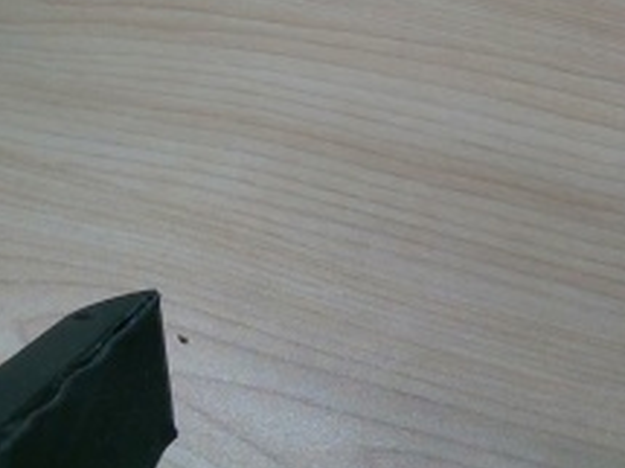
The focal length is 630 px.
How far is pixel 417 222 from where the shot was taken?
0.516 ft

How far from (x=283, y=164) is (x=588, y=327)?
90 mm

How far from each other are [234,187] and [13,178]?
0.06 metres

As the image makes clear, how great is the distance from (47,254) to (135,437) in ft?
0.32

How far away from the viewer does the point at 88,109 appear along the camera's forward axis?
0.20 m

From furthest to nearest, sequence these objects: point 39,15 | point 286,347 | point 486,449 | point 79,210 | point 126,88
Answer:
1. point 39,15
2. point 126,88
3. point 79,210
4. point 286,347
5. point 486,449

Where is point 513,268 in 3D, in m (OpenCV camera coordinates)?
(0.048, 0.008, 0.145)

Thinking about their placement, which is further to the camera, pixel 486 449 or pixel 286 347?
pixel 286 347

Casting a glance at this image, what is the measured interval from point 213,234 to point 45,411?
10.2cm

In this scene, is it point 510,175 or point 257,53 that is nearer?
point 510,175

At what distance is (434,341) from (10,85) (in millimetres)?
156

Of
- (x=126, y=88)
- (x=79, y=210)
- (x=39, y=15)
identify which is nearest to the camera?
(x=79, y=210)

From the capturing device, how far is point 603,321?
13.3cm

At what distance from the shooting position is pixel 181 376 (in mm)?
143

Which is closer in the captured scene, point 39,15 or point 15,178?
point 15,178

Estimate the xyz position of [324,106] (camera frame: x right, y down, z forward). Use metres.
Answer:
(0.004, -0.037, 0.187)

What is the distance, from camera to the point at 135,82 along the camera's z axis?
20.5 cm

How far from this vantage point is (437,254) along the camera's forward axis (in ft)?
0.49

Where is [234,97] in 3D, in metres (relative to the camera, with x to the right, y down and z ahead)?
(-0.022, -0.040, 0.195)

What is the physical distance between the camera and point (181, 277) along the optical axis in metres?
0.16

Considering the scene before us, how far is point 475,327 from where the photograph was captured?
13.8 centimetres

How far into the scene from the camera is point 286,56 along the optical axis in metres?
0.20

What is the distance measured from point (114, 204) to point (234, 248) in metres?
0.04
